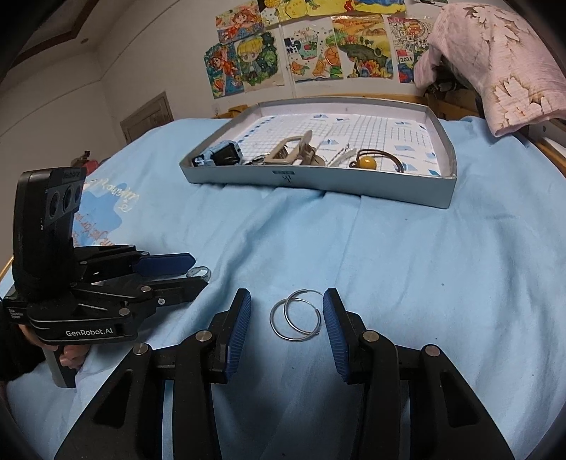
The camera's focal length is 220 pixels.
Between the point at (243, 241) and the point at (168, 326), the more distant from the lens is the point at (243, 241).
In the real scene, the point at (168, 326) and the point at (243, 241) are separated by 83 mm, point to point.
The point at (400, 184) is at a depth of 160 mm.
Measured point to point, the point at (400, 184) and the point at (269, 299) are 137 mm apart.
The range from the camera to the point at (269, 299) is 129 mm.
Of the point at (182, 193) and the point at (127, 257), the one with the larger depth is the point at (182, 193).
The image puts the point at (217, 371) at a depth of 63 mm.
